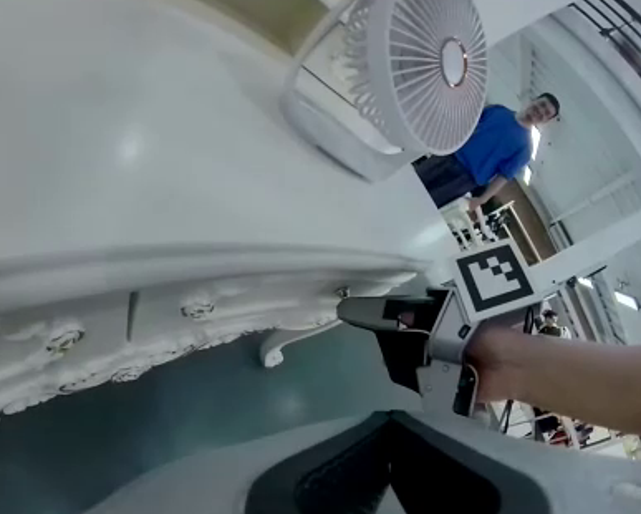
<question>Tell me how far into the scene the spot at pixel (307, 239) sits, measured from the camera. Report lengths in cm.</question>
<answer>14.0 cm</answer>
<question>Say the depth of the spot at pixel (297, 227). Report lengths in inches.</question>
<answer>5.5 in</answer>
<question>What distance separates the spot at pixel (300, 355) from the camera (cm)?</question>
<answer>98.4 cm</answer>
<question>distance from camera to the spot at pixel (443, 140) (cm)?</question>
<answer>18.6 cm</answer>
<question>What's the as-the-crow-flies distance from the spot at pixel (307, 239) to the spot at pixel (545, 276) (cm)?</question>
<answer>238.2 cm</answer>
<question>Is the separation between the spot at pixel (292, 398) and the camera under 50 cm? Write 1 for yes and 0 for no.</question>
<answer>0</answer>
